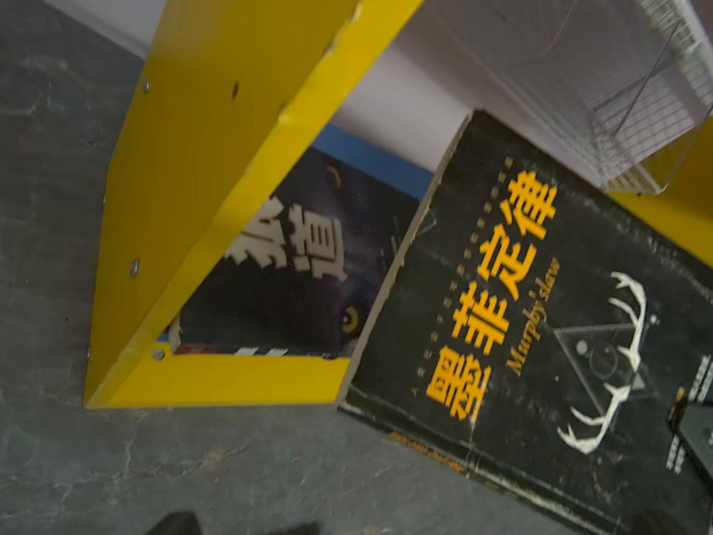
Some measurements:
The scene depth at the spot at column 238, row 375 is 39cm.
Comparing how far the spot at column 10, row 69 and the spot at column 208, row 302 are from the camera, the farther is the spot at column 10, row 69.
As the crow flies, the spot at column 208, row 302 to the spot at column 453, row 314 is 13cm.
The distance separating the spot at column 238, row 375 and the spot at column 12, row 83 is roughly 30cm.
The camera is separated from the spot at column 180, row 493 by 34cm.
